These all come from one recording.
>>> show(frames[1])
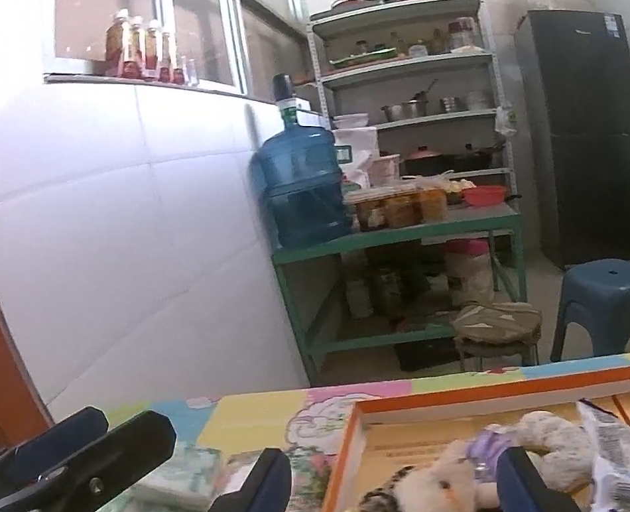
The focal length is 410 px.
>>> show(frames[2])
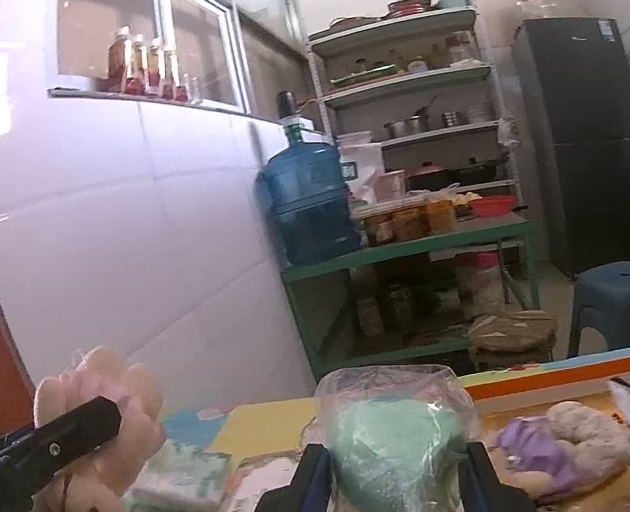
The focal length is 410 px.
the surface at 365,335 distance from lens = 6.4 feet
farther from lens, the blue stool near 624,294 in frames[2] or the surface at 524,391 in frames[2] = the blue stool near 624,294 in frames[2]
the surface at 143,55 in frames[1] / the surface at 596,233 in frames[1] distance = 7.3 feet
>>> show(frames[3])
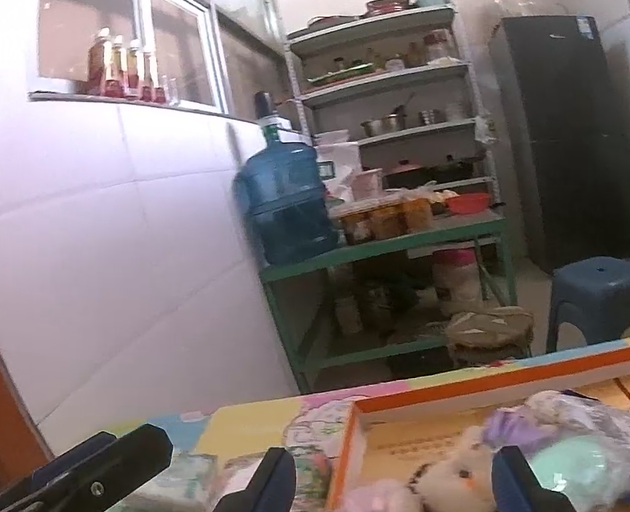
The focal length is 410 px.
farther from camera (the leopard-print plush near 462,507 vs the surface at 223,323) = the surface at 223,323
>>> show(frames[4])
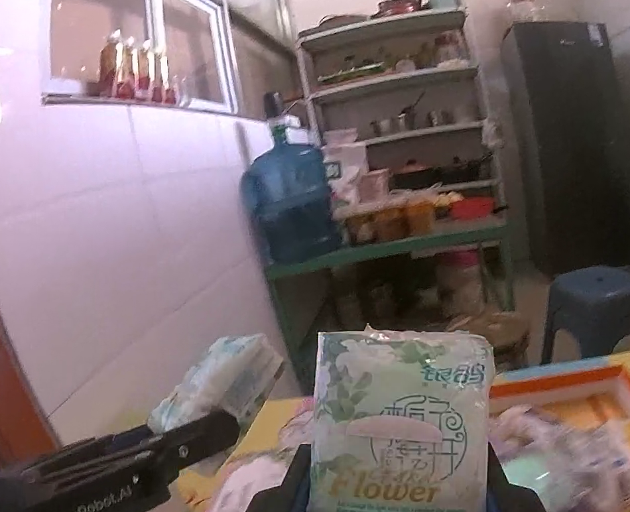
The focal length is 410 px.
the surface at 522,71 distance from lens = 6.0 feet
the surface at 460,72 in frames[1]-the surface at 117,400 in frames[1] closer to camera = the surface at 117,400 in frames[1]
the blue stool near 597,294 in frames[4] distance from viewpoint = 2.9 feet
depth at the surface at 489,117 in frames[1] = 7.4 feet
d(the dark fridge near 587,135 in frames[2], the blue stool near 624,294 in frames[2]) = 4.5 feet
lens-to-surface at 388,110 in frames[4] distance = 8.1 feet
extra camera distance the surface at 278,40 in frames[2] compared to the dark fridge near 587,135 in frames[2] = 1.2 feet
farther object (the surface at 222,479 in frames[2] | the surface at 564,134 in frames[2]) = the surface at 564,134 in frames[2]
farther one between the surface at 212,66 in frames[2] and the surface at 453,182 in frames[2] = the surface at 453,182 in frames[2]
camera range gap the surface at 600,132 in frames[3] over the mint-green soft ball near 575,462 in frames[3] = 5.3 feet
